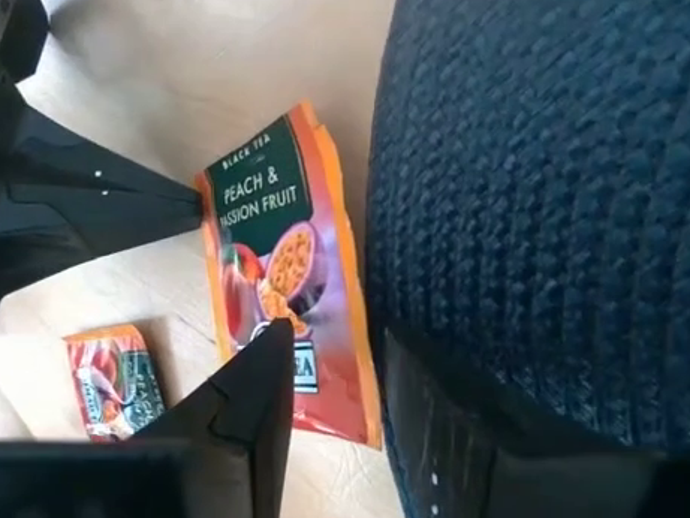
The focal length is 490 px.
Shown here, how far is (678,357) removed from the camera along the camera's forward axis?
0.273 feet

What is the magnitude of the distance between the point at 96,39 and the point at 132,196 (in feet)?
0.216

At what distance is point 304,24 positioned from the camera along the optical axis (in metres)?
0.114

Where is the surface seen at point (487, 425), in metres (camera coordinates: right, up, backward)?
(0.018, -0.021, -0.064)

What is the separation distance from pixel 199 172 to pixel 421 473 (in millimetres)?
106

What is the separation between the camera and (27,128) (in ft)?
0.465

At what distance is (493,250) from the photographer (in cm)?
9.7

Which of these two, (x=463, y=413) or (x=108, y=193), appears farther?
(x=108, y=193)

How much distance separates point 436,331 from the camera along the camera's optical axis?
0.108 m

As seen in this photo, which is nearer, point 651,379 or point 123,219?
point 651,379

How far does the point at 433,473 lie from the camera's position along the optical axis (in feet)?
0.269

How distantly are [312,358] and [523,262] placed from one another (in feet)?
0.188

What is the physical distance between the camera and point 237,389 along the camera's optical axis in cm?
6.8

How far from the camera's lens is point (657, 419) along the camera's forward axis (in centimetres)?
8.7

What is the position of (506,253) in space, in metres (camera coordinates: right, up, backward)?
(0.031, 0.001, -0.096)

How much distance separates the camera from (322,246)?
0.391ft

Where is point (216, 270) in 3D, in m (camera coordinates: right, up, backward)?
(-0.041, -0.004, -0.151)

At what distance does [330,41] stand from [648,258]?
7.7 centimetres

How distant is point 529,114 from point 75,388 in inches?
9.08

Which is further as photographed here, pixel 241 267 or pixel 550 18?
pixel 241 267

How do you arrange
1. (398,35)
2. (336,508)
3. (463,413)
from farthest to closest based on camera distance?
(336,508)
(398,35)
(463,413)

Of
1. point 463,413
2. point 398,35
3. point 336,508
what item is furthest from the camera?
point 336,508

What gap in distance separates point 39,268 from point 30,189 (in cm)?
2.8
